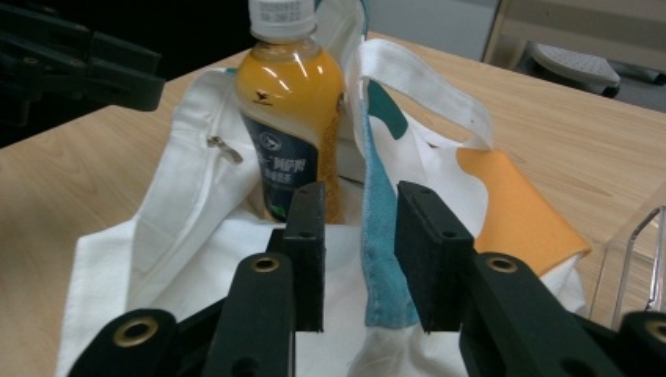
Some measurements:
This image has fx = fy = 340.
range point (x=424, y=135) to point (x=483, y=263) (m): 0.253
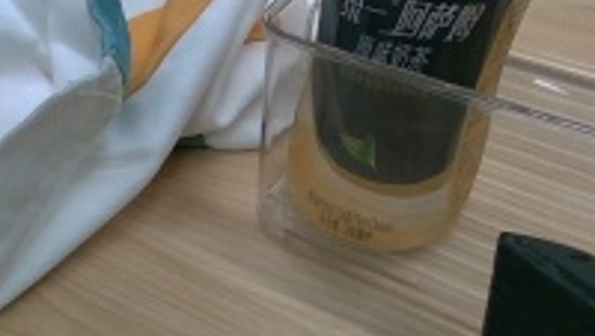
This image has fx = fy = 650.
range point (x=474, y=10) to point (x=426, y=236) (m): 0.074
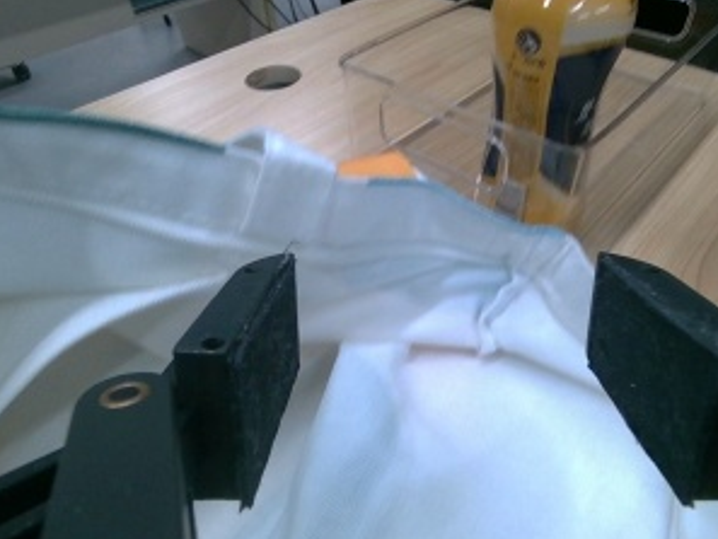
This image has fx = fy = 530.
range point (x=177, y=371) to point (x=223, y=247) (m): 0.098
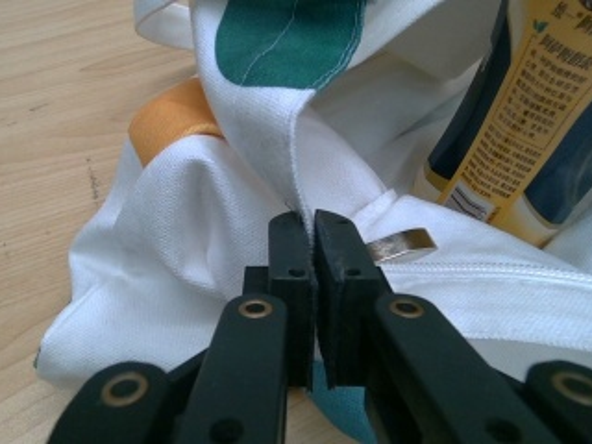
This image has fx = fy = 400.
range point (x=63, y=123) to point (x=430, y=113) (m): 0.200
